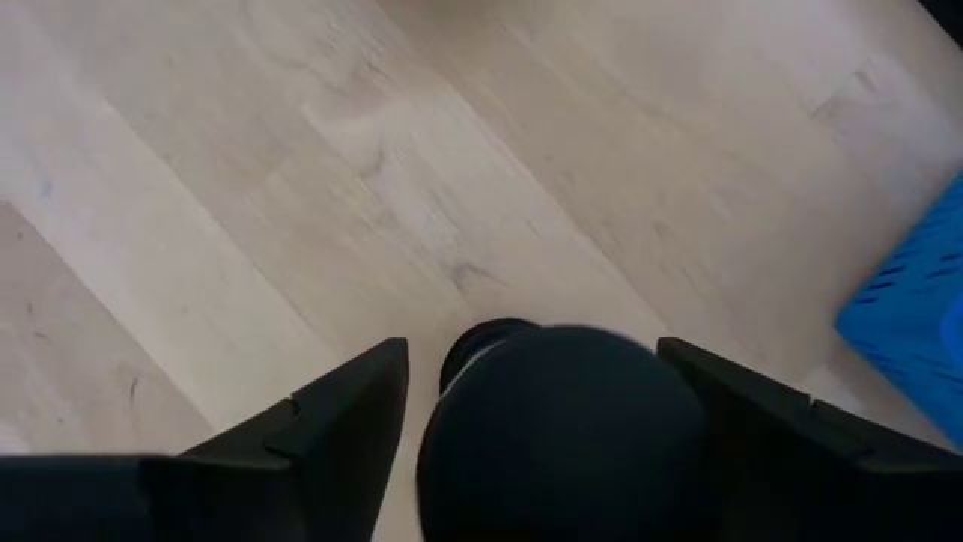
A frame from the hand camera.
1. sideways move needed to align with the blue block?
For the blue block: 4.6 inches right.
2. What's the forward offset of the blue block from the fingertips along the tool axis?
Roughly 1.5 inches ahead of the tips.
